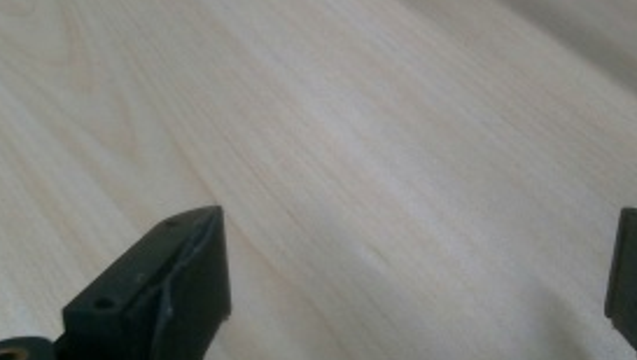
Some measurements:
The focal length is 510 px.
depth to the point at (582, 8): 15.2 centimetres
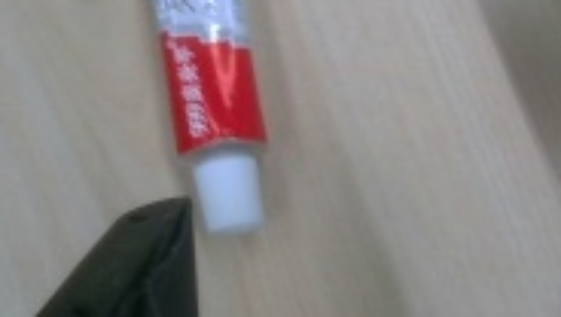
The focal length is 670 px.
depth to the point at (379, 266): 16.4 centimetres
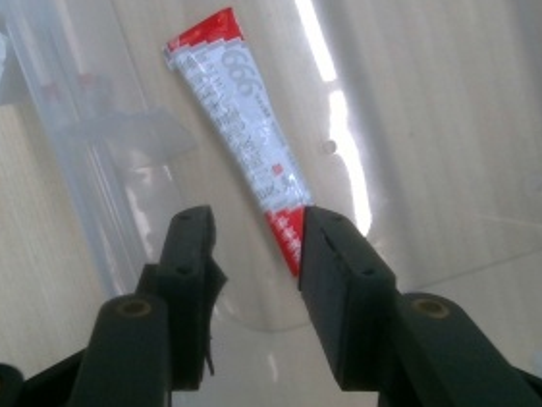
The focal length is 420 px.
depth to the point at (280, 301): 19.8 centimetres
